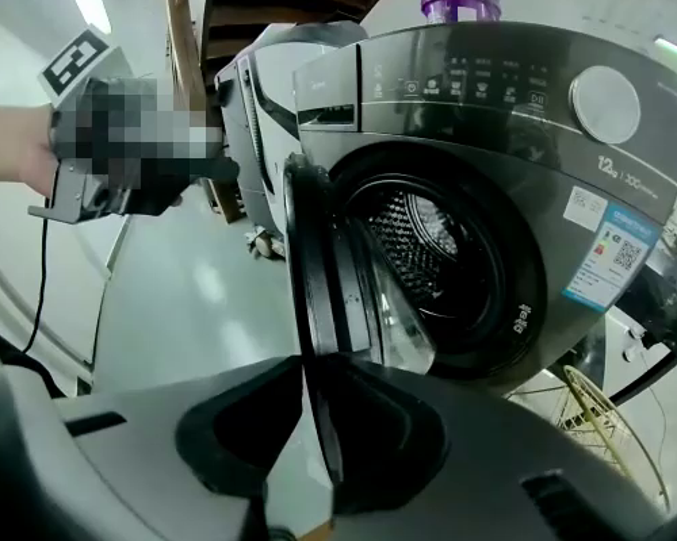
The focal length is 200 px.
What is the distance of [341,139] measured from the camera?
1.020ft

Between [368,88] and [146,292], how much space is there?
1749mm

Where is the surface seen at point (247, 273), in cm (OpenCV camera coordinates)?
(-57.1, 2.5, 120.4)

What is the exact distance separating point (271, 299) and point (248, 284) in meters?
0.206

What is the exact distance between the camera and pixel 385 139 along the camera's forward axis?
252mm

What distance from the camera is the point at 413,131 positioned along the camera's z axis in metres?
0.217

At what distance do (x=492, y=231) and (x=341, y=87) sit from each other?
29.5 centimetres

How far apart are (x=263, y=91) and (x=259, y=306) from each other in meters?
0.983

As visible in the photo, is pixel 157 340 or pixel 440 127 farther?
pixel 157 340

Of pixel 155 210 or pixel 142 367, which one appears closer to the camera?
pixel 155 210

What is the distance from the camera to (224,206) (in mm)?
1491

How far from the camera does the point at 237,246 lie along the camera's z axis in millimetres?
1384

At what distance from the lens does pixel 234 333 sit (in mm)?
950

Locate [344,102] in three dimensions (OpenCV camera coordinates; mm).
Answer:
(15, -260, 261)

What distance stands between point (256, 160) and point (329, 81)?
60.2 cm

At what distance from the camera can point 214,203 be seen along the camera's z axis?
169.1cm

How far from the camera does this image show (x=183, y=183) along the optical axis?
0.146 metres

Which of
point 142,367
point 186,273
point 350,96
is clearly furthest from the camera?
point 186,273

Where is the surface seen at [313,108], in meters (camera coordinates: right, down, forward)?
(-0.042, -0.306, 0.321)

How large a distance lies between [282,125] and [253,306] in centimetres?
88.0

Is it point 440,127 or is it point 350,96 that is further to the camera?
point 350,96

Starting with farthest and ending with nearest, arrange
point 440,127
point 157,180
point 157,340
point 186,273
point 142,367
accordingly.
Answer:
point 186,273
point 157,340
point 142,367
point 440,127
point 157,180

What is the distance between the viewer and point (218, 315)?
3.347 ft
